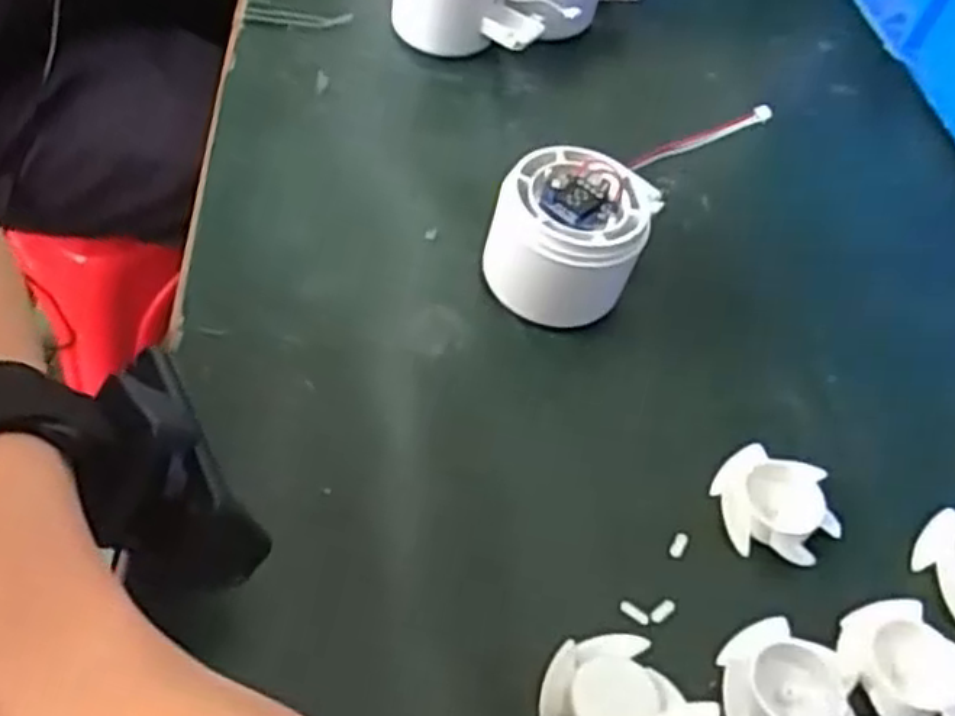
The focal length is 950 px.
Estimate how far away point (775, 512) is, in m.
0.33
